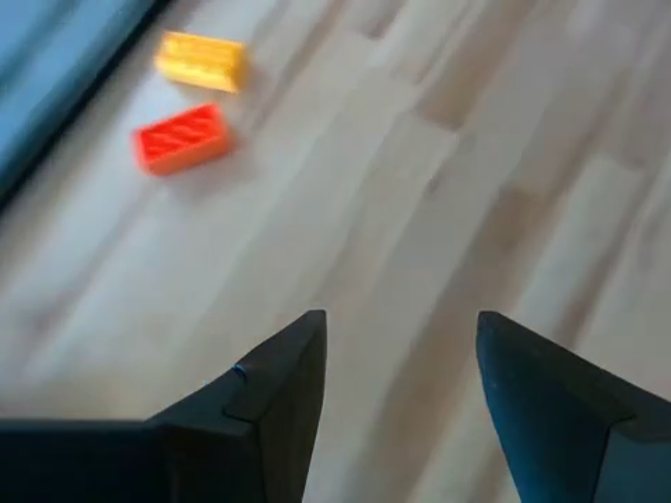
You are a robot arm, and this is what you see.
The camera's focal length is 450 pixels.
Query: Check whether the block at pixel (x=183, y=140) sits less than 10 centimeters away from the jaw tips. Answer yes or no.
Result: no
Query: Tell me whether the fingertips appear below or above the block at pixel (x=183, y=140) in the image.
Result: below
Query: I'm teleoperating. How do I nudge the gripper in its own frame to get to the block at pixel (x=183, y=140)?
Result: left 14.5 centimeters, up 2.2 centimeters, forward 24.1 centimeters
